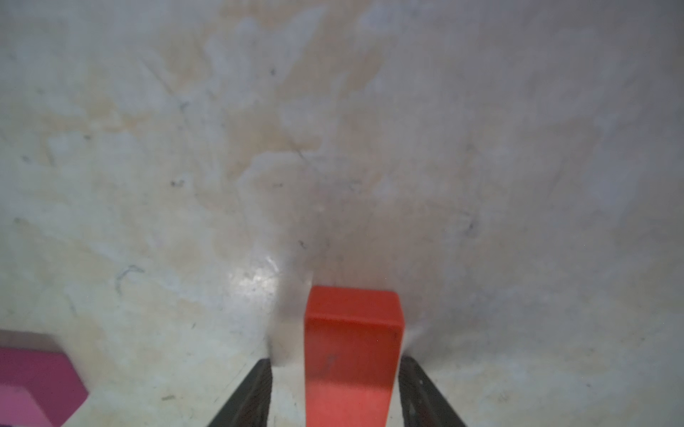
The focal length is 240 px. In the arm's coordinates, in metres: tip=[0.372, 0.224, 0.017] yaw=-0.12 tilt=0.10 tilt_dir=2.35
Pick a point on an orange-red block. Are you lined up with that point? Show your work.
Orange-red block: pixel (353, 351)
Spot straight below the gripper: (339, 360)
Error right in the image ≈ 0.005 m
Error up in the image ≈ 0.024 m
Image right, in the arm's axes = (cos(yaw), sin(yaw)) = (cos(-0.12), sin(-0.12)) = (0.993, -0.120)
Image up, in the arm's axes = (-sin(yaw), cos(yaw)) = (0.120, 0.993)
Move = error right * image right + error up * image up = 0.005 * (0.993, -0.120) + 0.024 * (0.120, 0.993) = (0.008, 0.023) m
Goal = tip + move = (0.372, 0.224) + (0.008, 0.023) = (0.380, 0.247) m
Distance to move = sqrt(0.008^2 + 0.023^2) = 0.024 m
Lined up (within 0.02 m)? 0.024 >= 0.02, so no
